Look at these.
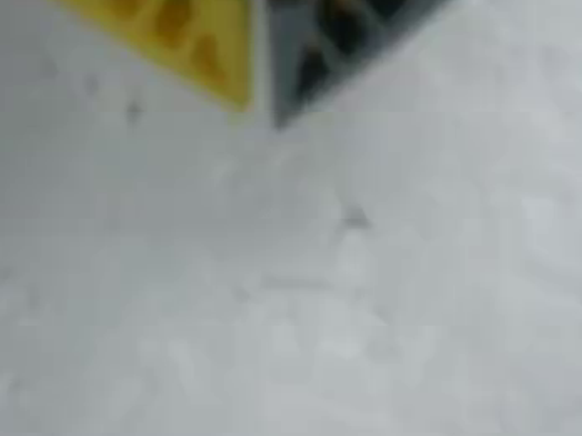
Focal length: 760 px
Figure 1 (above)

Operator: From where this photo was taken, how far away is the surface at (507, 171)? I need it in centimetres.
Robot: 15.7 cm
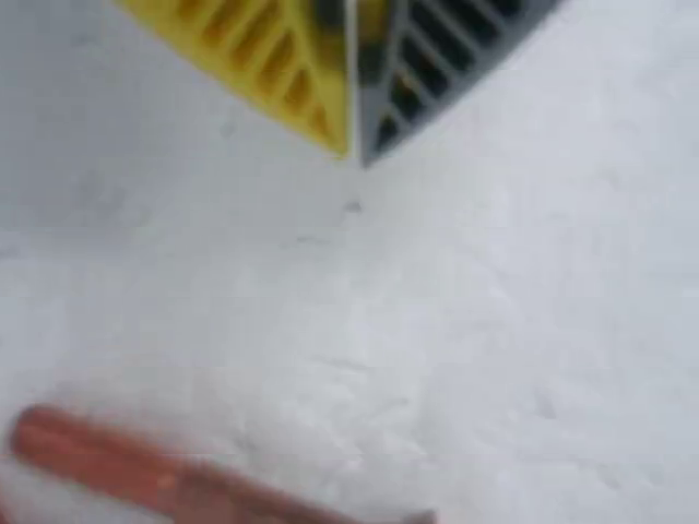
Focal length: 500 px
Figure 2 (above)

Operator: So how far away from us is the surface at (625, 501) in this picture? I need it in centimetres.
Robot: 14.9 cm
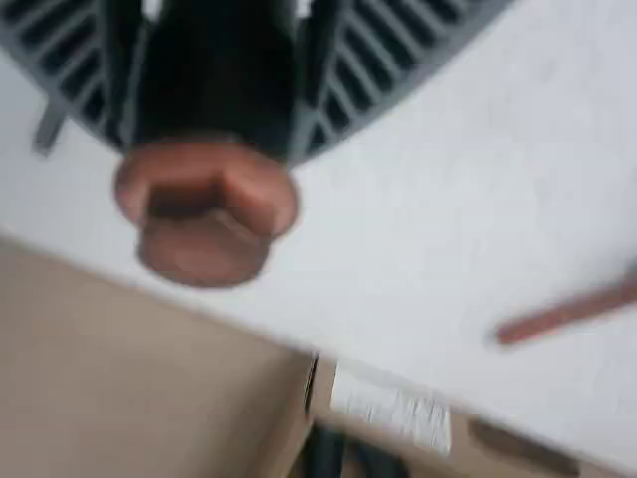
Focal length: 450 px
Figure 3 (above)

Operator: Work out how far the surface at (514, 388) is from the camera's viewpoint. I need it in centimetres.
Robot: 28.9 cm
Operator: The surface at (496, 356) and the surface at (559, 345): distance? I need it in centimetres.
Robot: 4.3 cm
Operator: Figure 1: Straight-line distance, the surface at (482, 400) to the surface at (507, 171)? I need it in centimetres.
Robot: 4.6 cm
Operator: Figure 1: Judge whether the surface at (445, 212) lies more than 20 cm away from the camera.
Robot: no
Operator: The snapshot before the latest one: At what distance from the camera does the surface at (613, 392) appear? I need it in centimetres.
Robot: 15.8 cm
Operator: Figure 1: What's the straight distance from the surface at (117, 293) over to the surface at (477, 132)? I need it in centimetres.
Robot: 7.9 cm
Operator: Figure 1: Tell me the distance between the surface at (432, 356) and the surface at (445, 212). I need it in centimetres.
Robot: 2.9 cm
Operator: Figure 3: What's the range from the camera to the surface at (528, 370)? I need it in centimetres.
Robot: 29.5 cm
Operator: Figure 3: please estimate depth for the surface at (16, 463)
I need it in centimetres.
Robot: 28.2 cm
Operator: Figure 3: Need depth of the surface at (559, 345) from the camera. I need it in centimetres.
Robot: 30.2 cm
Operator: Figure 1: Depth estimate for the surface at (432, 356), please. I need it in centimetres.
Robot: 14.8 cm
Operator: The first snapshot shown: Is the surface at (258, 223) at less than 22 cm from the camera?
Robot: yes
